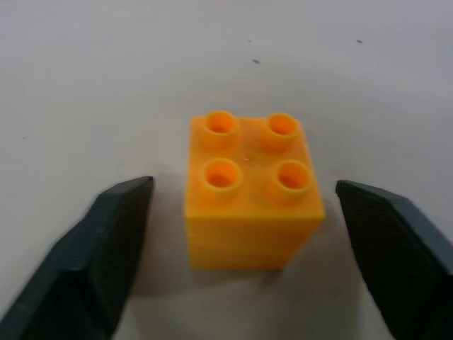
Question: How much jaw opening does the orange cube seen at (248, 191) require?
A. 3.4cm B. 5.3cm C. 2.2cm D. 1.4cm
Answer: A

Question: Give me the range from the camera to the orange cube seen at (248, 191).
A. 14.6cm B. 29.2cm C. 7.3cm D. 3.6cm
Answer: C

